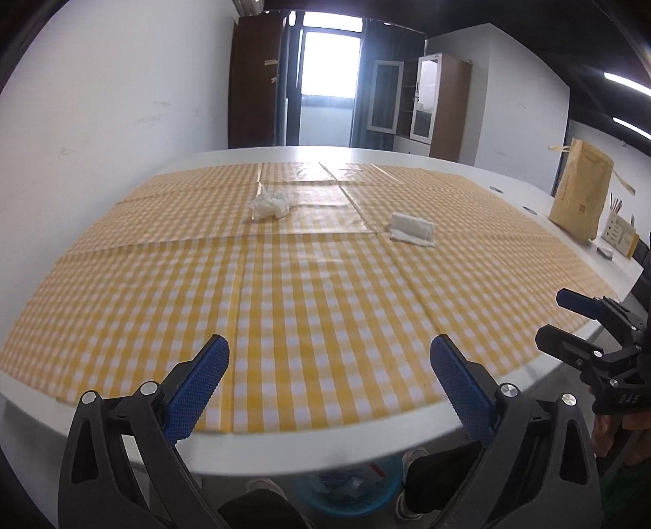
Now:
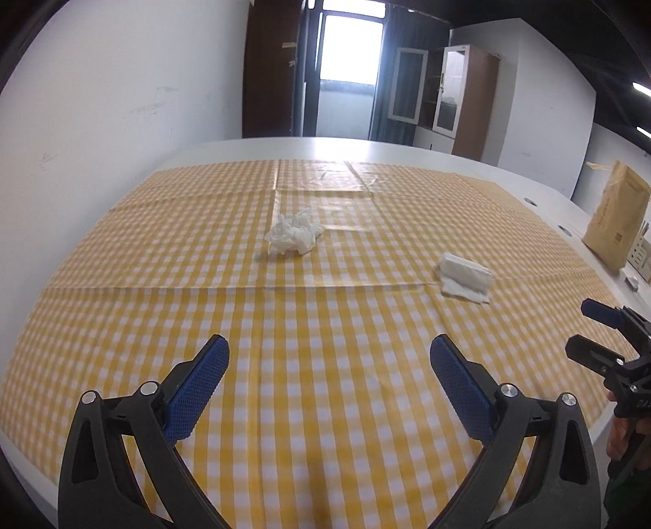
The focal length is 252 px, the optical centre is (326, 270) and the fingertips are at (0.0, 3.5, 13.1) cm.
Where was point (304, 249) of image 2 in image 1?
[280, 214]
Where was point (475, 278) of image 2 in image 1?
[419, 227]
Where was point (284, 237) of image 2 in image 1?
[264, 203]
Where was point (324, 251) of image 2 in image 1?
[296, 216]
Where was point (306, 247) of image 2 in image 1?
[282, 212]
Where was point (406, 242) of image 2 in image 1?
[364, 210]
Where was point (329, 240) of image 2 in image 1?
[301, 210]
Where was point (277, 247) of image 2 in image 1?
[259, 212]
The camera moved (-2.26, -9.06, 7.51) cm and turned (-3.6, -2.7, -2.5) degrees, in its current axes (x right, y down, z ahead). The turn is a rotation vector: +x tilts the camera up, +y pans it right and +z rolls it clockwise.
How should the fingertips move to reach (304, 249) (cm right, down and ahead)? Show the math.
Same point in image 1: (280, 214)
Lens distortion: small
With the camera's turn undone = (280, 214) rotated by (3.6, 2.7, 2.5) degrees = (294, 196)
Parallax in y = 196 − 249 = -53 px
Pixels from centre = 196 − 270 = -74 px
Depth = (focal length × move down − pixels from centre × move ahead) ÷ parallax = (252 × (-9.06) − (-74) × 7.51) ÷ (-53) = (-2283.12 − (-555.74)) ÷ (-53) = -1727.38 ÷ (-53) = 32.6 cm
Right of the camera = (x − centre x) × depth ÷ focal length = (304 − 326) × 32.6 ÷ 252 = -2.8 cm
Down from the camera = (y − centre y) × depth ÷ focal length = (249 − 270) × 32.6 ÷ 252 = -2.7 cm
Offset = (right, down, depth) − fingertips = (-2.8, -2.7, 32.6) − (0.0, 3.5, 13.1) = (-2.8, -6.2, 19.5) cm
Between the fingers? no
